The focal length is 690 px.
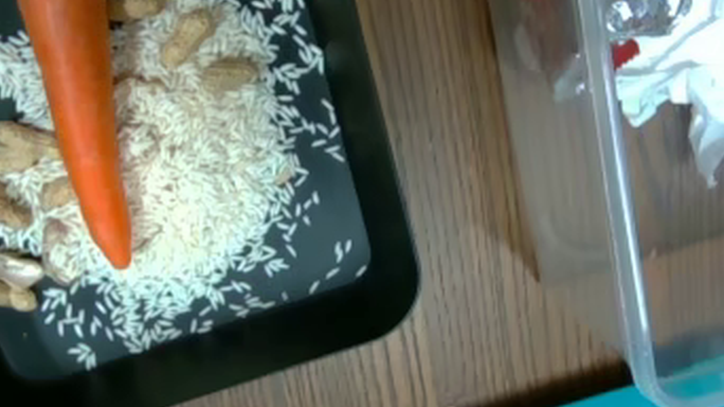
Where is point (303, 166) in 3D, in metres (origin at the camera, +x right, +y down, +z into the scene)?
(-0.025, -0.015, 0.291)

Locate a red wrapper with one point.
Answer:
[619, 54]

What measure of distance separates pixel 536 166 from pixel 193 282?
0.16 meters

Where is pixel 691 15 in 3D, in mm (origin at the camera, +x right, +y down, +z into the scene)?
(126, -72, 281)

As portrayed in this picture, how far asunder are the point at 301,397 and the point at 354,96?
0.461 ft

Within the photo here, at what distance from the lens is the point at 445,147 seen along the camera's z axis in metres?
0.31

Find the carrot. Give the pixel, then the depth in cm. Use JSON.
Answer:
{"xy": [73, 68], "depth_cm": 23.7}

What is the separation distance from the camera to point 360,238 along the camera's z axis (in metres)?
0.30

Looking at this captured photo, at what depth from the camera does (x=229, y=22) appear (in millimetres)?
271

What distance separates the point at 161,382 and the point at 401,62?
0.551 feet

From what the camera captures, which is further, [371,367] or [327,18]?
[371,367]

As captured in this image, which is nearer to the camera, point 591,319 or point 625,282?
point 625,282

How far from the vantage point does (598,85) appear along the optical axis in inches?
8.26

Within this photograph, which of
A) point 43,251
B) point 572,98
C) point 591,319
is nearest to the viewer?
point 572,98

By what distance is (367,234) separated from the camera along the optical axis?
30.4cm

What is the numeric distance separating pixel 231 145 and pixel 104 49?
6.0 cm

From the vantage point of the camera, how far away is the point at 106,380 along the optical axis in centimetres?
28.4

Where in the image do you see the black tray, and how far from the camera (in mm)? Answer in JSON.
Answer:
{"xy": [365, 321], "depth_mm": 286}

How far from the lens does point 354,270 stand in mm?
306

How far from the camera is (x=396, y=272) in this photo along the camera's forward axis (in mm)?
290
